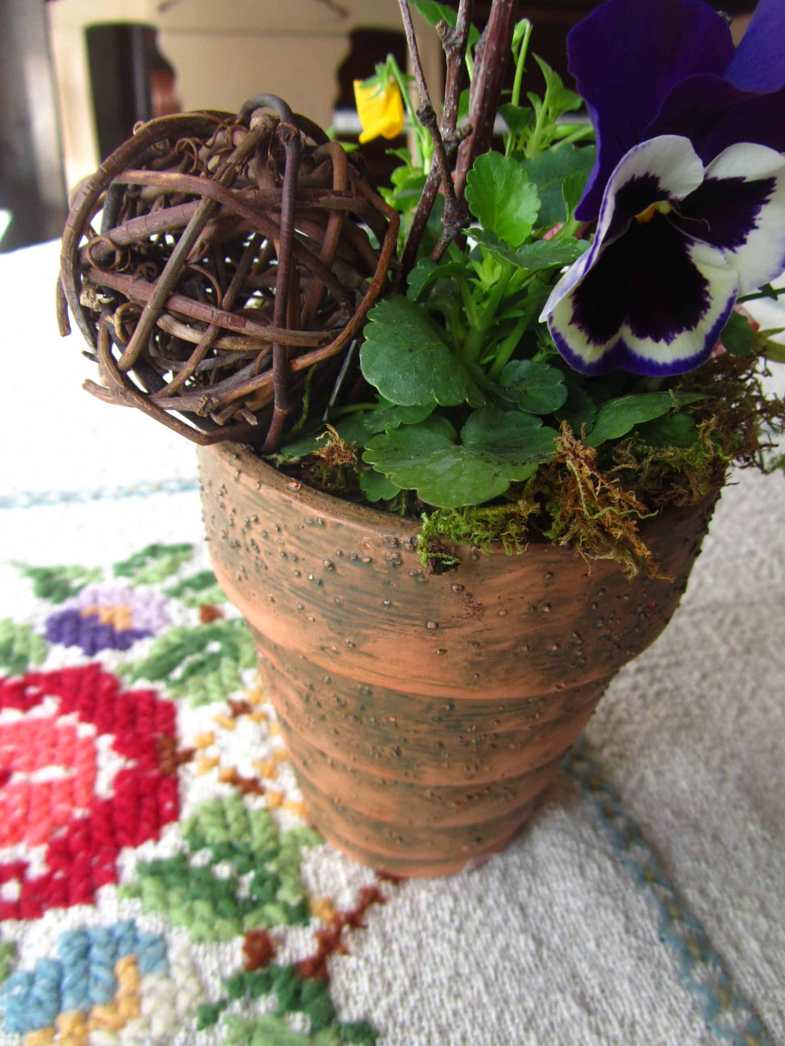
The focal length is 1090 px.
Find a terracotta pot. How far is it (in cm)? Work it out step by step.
Location: (425, 661)
Edge pixels: (216, 573), (584, 720)
Apparent span = √((584 − 216)² + (720 − 573)²) = 396 px
Actual span ≈ 8.9 cm
Depth = focal length × actual span ÷ apparent span = 1090 × 8.9 ÷ 396 = 24.5 cm
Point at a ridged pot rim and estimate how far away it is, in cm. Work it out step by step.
Location: (378, 516)
Edge pixels: (198, 453), (709, 503)
Apparent span = √((709 − 198)² + (503 − 453)²) = 513 px
Actual span ≈ 10.7 cm
Depth = focal length × actual span ÷ apparent span = 1090 × 10.7 ÷ 513 = 22.7 cm
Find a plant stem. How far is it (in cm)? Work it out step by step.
Location: (518, 80)
Edge pixels: (506, 156), (527, 19)
Apparent span = √((527 − 506)² + (156 − 19)²) = 139 px
Actual span ≈ 3.3 cm
Depth = focal length × actual span ÷ apparent span = 1090 × 3.3 ÷ 139 = 25.9 cm
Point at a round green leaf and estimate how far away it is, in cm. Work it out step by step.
Location: (466, 460)
Edge pixels: (368, 462), (554, 446)
Apparent span = √((554 − 368)² + (462 − 446)²) = 187 px
Actual span ≈ 3.7 cm
Depth = focal length × actual span ÷ apparent span = 1090 × 3.7 ÷ 187 = 21.6 cm
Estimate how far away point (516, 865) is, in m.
0.316
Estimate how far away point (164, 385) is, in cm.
22.9
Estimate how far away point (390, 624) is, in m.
0.230
